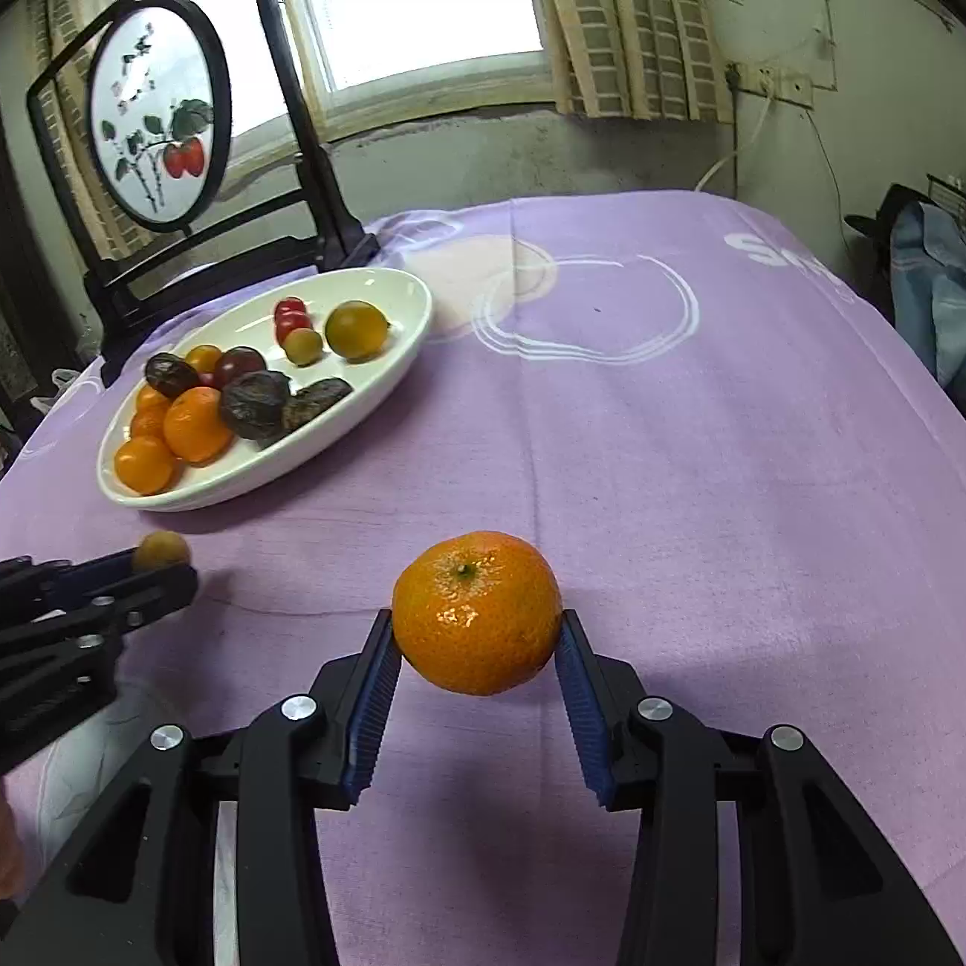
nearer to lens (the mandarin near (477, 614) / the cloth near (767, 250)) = mandarin
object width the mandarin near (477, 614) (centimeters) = 4
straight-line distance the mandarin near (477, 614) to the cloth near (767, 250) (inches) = 15
